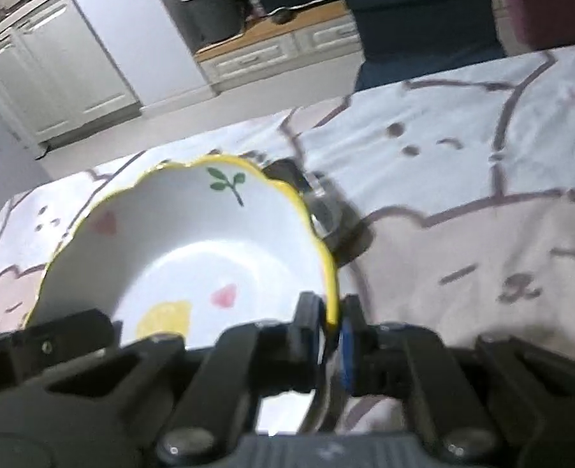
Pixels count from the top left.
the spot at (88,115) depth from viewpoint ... 8.5 feet
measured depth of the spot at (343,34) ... 6.7 feet
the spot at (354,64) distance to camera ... 6.7 feet
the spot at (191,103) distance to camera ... 7.9 feet
